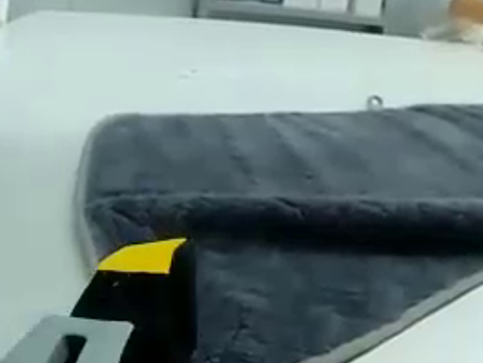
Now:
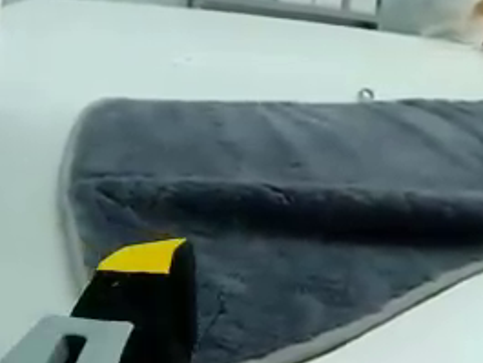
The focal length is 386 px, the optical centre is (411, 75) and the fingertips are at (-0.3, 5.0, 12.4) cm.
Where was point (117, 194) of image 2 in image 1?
[133, 213]
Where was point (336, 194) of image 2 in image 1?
[350, 207]
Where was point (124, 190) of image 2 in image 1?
[140, 209]
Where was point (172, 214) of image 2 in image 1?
[188, 231]
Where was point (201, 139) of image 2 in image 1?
[212, 153]
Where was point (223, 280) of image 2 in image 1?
[241, 295]
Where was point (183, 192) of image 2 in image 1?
[198, 209]
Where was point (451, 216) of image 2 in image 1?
[463, 223]
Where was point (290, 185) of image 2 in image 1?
[304, 198]
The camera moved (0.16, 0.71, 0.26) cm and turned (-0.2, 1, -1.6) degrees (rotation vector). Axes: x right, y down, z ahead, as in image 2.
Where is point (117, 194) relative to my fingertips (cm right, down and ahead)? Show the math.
Same point in image 1: (133, 213)
Lens distortion: too large to triangulate
Estimated depth ≈ 17.8 cm
Right of the camera ≈ -18.1 cm
Down from the camera ≈ 7.3 cm
Offset = (right, down, depth) - fingertips = (-18.1, 7.3, 17.8) - (-0.3, 5.0, 12.4) = (-17.8, 2.3, 5.4) cm
Is that point where the fingertips would close? no
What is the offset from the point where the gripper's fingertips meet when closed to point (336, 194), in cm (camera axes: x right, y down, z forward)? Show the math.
Same point in image 1: (350, 207)
Lens distortion: small
Without the rotation = (350, 207) rotated by (0.2, -1, 1.6) degrees = (339, 204)
Disparity in y = 204 - 194 = 10 px
Pixels from centre = 204 - 75 = 129 px
Depth = (focal length × move down - pixels from centre × move ahead) / disparity = (386 × 0.71 - 129 × 0.26) / 10 = (274.06 - 33.54) / 10 = 240.52 / 10 = 24.1 cm
Right of the camera ≈ -4.9 cm
Down from the camera ≈ 7.8 cm
Offset = (right, down, depth) - fingertips = (-4.9, 7.8, 24.1) - (-0.3, 5.0, 12.4) = (-4.6, 2.8, 11.7) cm
Is that point where the fingertips would close? no
